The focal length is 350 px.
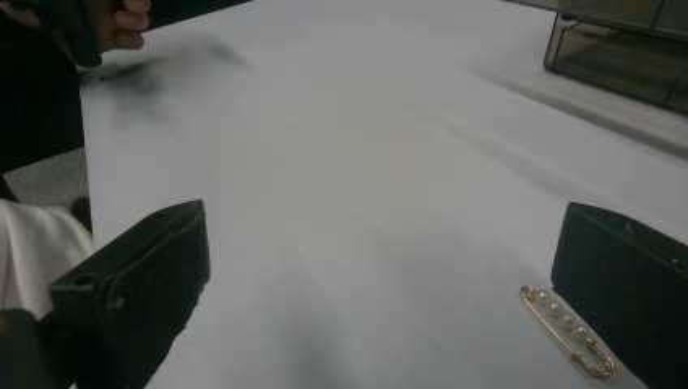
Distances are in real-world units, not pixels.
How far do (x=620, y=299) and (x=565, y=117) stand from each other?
0.19m

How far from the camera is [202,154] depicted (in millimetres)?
253

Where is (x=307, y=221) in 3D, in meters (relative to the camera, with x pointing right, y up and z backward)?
(-0.020, -0.015, -0.193)

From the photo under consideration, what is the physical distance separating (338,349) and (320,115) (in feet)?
0.58

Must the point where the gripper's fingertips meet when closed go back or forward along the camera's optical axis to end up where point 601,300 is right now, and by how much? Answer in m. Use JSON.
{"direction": "back", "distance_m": 0.037}

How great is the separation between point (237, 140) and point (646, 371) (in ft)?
0.81

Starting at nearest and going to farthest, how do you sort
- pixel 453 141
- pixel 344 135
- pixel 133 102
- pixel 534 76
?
pixel 453 141 → pixel 344 135 → pixel 534 76 → pixel 133 102

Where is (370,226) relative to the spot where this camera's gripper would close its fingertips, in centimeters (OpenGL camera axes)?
(0.5, -1.0, -7.2)

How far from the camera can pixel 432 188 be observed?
198 millimetres

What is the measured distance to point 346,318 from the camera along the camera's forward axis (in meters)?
0.15

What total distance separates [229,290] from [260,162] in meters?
0.10

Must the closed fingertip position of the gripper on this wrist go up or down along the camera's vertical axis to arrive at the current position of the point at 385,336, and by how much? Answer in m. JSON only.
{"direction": "down", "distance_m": 0.051}

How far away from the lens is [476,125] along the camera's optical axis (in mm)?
234

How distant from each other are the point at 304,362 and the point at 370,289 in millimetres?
41

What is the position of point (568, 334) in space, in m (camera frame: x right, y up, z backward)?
(0.085, -0.053, -0.132)

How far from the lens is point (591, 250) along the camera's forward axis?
7.8cm

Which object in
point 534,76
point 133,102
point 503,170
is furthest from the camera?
point 133,102

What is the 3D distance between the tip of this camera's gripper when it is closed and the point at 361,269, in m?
0.06

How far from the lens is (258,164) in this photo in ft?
0.77

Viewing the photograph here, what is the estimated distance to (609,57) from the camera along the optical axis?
0.23 m

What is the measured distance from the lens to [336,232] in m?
0.18

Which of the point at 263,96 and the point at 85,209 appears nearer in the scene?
the point at 85,209

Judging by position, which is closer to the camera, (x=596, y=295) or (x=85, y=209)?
(x=596, y=295)

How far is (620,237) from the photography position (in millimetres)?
71

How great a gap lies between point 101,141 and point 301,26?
0.833 ft

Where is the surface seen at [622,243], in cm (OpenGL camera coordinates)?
(5.6, -1.0, -7.0)

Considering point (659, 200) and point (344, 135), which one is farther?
point (344, 135)
